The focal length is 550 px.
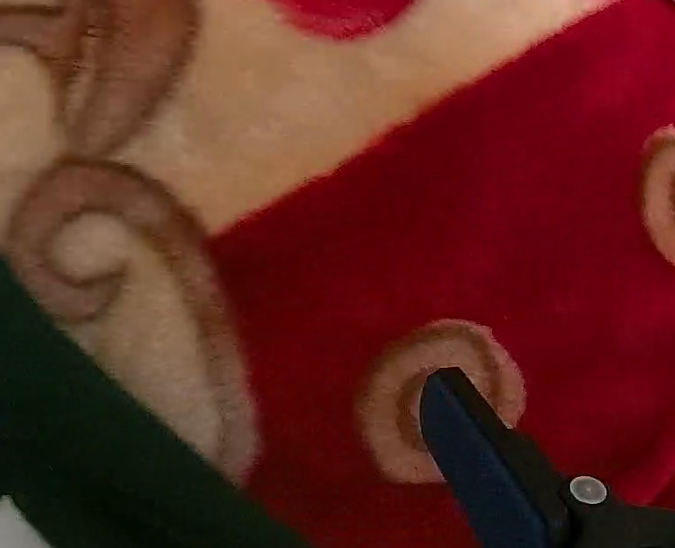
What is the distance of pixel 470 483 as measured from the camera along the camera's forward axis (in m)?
0.094

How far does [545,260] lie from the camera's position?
0.165m

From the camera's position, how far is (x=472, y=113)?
16.3 centimetres

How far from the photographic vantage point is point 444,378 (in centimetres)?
10.6

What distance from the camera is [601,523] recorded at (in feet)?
0.226

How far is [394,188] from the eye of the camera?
16.0 cm

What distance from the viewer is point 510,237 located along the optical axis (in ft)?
0.537
